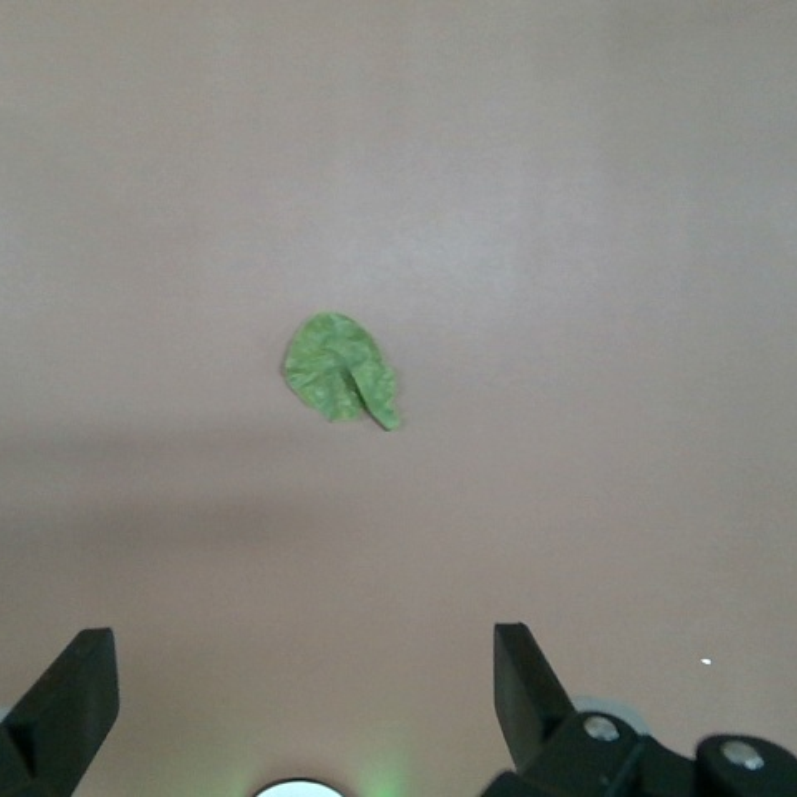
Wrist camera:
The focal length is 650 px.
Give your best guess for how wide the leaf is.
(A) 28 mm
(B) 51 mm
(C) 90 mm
C
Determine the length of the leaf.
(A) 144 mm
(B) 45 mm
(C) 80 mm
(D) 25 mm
A
